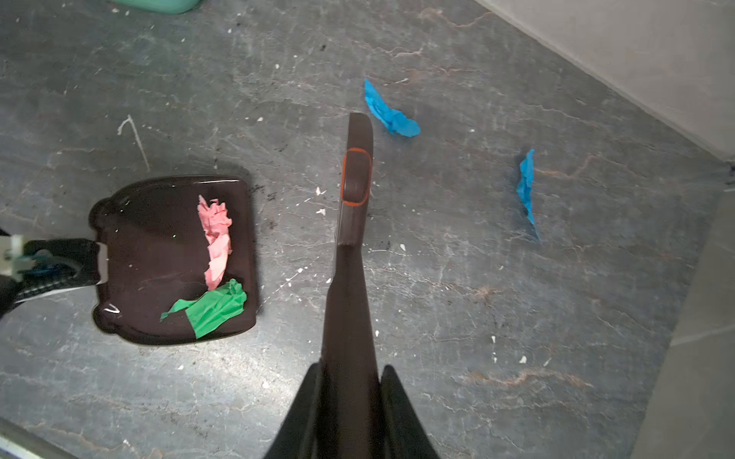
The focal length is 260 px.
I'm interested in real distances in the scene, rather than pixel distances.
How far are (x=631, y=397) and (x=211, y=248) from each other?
56.4cm

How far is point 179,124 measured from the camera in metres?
0.315

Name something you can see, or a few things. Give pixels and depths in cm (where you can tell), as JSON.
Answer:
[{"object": "pink scrap", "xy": [217, 238], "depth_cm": 29.7}, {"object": "table", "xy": [477, 297], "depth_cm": 33.2}, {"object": "brush", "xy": [355, 178]}, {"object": "green scrap", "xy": [217, 308], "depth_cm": 28.8}]

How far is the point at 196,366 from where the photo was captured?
0.297 meters

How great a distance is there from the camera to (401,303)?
32.2 centimetres

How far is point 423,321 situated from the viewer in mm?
323

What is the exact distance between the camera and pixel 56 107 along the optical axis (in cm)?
30.4

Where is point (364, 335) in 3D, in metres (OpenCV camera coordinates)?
(0.005, 0.037, 0.098)

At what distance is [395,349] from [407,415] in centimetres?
26.9

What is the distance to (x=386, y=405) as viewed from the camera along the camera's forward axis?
7.3 cm

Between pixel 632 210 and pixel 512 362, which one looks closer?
pixel 512 362

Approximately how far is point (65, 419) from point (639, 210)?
760mm

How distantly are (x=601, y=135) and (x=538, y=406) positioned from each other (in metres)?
0.358

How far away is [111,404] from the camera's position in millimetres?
287

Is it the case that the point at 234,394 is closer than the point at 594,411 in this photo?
Yes

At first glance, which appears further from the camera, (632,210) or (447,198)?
(632,210)

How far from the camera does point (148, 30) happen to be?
0.319m

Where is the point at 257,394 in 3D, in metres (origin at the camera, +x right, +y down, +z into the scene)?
(-0.110, 0.180, 0.300)
